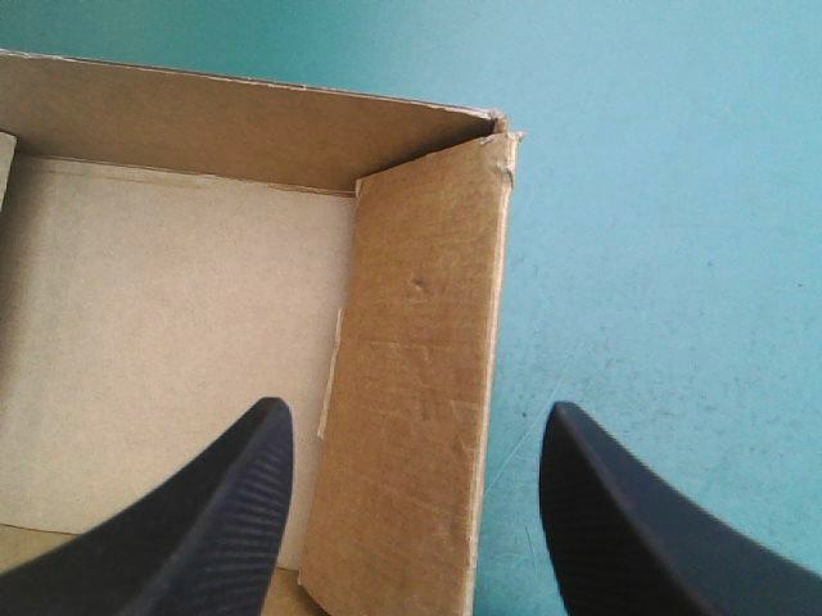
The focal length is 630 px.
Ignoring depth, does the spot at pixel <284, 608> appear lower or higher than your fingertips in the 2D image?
lower
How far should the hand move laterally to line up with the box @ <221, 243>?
9.2 centimeters left
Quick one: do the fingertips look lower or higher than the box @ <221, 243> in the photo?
lower
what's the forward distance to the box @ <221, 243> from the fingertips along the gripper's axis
approximately 18.7 centimeters
